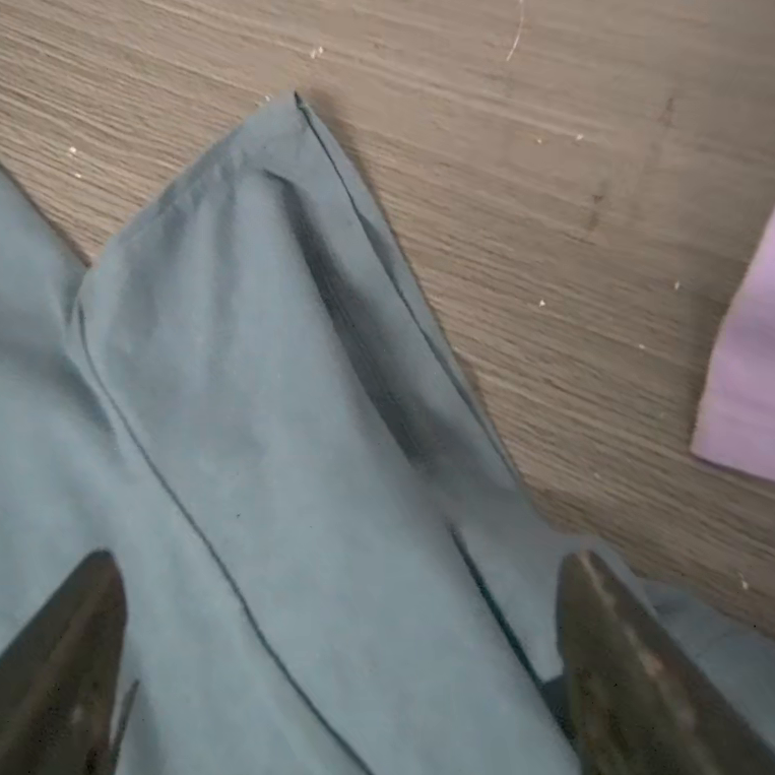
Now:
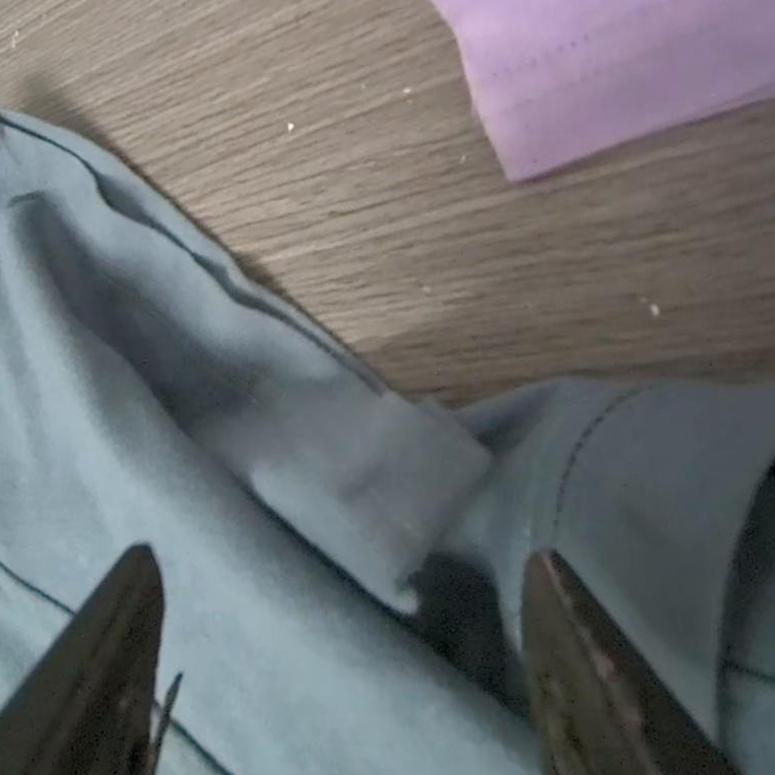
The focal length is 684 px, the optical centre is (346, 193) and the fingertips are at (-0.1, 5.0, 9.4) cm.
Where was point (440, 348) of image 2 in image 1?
[589, 518]
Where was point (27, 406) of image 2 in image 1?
[217, 339]
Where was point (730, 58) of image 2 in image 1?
out of view
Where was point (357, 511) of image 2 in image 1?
[545, 599]
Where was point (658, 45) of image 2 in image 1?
out of view
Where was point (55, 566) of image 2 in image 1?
[196, 480]
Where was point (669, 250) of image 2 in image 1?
[768, 557]
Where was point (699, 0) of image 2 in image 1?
out of view
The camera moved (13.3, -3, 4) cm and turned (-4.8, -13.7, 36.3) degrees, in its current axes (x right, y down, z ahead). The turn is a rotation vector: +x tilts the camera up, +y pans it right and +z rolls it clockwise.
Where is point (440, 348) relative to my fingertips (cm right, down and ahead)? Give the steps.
Same point in image 1: (589, 518)
Lens distortion: small
With the camera's turn undone = (589, 518) rotated by (4.8, 13.7, -36.3) degrees = (930, 214)
Shift in x = 930 - 440 = 490 px
Pixels from centre = 930 - 346 = 584 px
Depth = (focal length * move right - pixels from centre * move ahead) / shift = (684 * 13.3 - 584 * 4) / 490 = (9097.2 - 2336) / 490 = 6761.2 / 490 = 13.8 cm
Right of the camera ≈ 1.9 cm
Down from the camera ≈ 2.9 cm
From the fingertips = (right, down, depth) - fingertips = (1.9, 2.9, 13.8) - (-0.1, 5.0, 9.4) = (2.0, -2.1, 4.4) cm
Is that point where the fingertips would close? no
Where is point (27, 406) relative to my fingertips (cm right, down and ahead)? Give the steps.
Same point in image 1: (217, 339)
Lens distortion: small
With the camera's turn undone = (217, 339) rotated by (4.8, 13.7, -36.3) degrees = (464, 280)
Shift in x = 464 - 27 = 437 px
Pixels from centre = 464 - 346 = 118 px
Depth = (focal length * move right - pixels from centre * move ahead) / shift = (684 * 13.3 - 118 * 4) / 437 = (9097.2 - 472) / 437 = 8625.2 / 437 = 19.7 cm
Right of the camera ≈ -9.1 cm
Down from the camera ≈ 5.7 cm
From the fingertips = (right, down, depth) - fingertips = (-9.1, 5.7, 19.7) - (-0.1, 5.0, 9.4) = (-9.0, 0.7, 10.3) cm
Is that point where the fingertips would close? no
